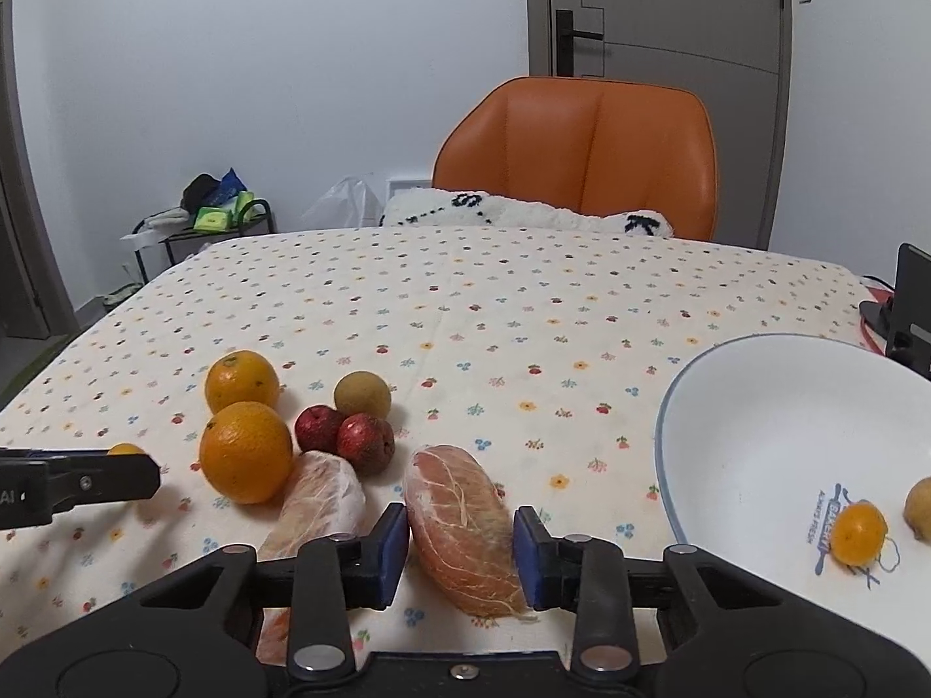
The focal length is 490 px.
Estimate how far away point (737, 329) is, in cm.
28.8
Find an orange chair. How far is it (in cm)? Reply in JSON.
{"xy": [581, 158], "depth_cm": 69.9}
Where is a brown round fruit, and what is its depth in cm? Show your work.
Position in the image: (362, 395)
Endpoints: (333, 390), (391, 397)
Apparent size = √((391 − 333)² + (397 − 390)²) = 58 px
Actual size ≈ 2.6 cm
Depth = focal length × actual size ÷ apparent size = 490 × 2.6 ÷ 58 = 22.0 cm
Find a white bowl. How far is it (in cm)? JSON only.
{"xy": [745, 427], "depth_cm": 18.9}
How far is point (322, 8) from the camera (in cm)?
122.3
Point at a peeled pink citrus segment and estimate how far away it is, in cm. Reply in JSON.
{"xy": [460, 532], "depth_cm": 13.2}
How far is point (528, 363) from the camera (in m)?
0.26
